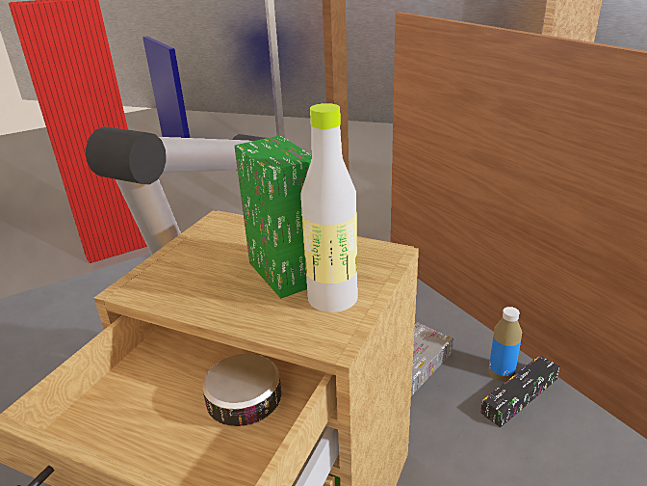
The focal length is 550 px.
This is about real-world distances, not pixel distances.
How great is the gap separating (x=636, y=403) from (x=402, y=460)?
79.6cm

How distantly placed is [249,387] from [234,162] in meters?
0.541

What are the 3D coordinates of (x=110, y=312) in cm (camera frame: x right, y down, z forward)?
(-26.5, 8.7, 69.0)

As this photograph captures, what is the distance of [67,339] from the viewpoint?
1.281 metres

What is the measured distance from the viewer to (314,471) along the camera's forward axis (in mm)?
587

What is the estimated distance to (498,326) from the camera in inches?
41.84

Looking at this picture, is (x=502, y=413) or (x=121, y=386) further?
(x=502, y=413)

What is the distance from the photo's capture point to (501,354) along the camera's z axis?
3.511 ft

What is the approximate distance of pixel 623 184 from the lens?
4.015 ft

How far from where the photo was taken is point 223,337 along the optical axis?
2.016 feet

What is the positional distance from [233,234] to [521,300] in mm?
1097

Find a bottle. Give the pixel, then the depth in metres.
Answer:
(505,345), 1.055 metres

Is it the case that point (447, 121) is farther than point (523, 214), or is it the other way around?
point (447, 121)

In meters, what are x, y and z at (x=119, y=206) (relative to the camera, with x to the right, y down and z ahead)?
(-1.002, -0.178, 2.733)

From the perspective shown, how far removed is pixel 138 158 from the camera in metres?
0.799

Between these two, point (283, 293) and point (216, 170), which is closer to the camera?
point (283, 293)

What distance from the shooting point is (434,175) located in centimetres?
178.6

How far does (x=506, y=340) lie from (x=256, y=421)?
0.625 meters

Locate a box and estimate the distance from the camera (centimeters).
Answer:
(519, 391), 102.6 centimeters
